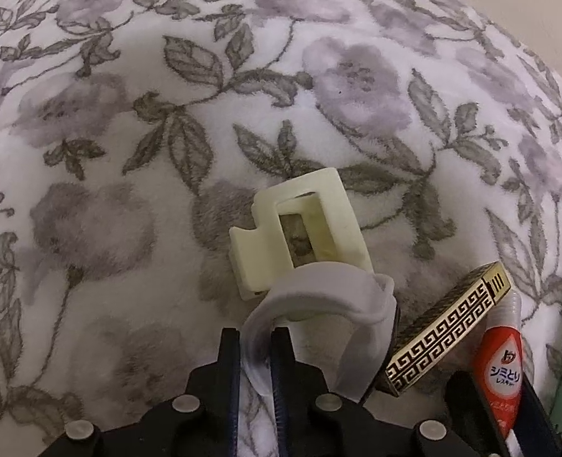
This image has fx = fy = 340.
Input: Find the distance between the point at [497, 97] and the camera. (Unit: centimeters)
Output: 19.8 centimeters
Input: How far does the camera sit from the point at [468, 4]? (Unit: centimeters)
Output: 24.2 centimeters
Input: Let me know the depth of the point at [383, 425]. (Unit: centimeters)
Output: 7.2 centimeters
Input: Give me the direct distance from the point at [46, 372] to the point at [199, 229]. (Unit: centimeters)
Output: 9.4 centimeters
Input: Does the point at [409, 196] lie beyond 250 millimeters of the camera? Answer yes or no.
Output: no
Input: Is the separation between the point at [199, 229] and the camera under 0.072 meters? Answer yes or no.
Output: no
